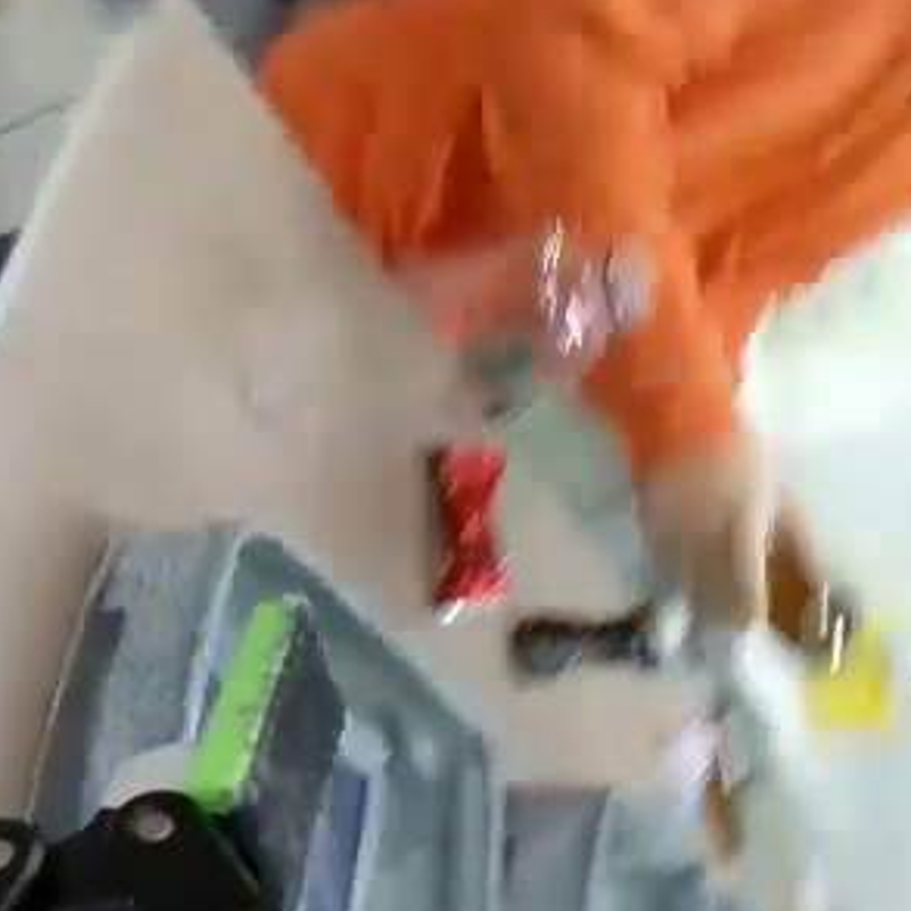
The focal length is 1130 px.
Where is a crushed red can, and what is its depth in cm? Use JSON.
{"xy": [467, 471], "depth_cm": 78.7}
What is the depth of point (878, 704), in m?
2.482
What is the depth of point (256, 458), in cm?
60.5
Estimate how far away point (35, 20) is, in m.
1.571
